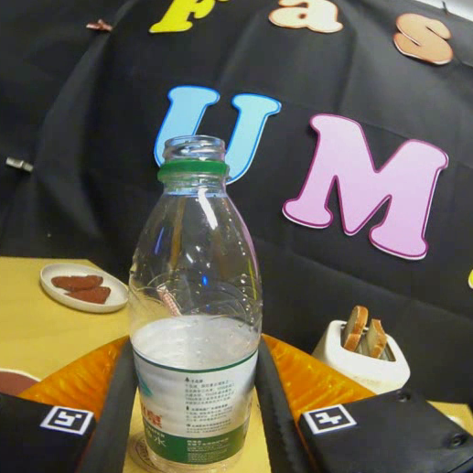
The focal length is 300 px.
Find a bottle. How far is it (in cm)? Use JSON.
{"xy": [193, 304], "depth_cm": 10.5}
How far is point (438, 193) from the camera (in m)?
0.506
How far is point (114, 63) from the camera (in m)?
1.002
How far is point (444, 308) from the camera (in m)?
0.458
